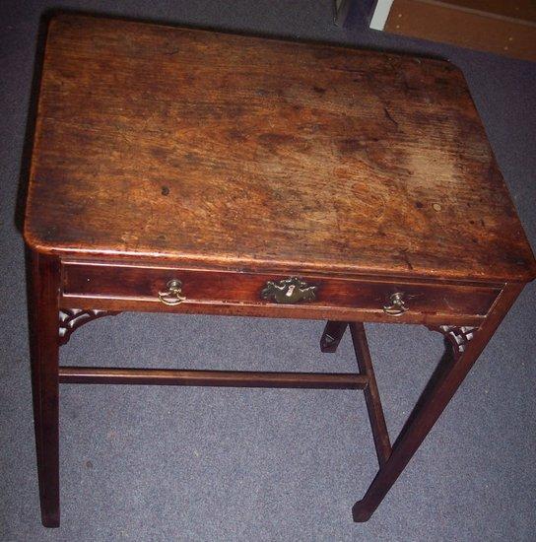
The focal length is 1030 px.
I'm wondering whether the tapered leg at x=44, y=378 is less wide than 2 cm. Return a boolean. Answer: False
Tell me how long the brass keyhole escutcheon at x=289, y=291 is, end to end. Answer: 9 cm.
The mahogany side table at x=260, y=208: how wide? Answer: 78 cm.
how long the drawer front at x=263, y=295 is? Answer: 64 cm.
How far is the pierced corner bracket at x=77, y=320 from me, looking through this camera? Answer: 157 cm.
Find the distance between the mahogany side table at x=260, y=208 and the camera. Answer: 154 cm.
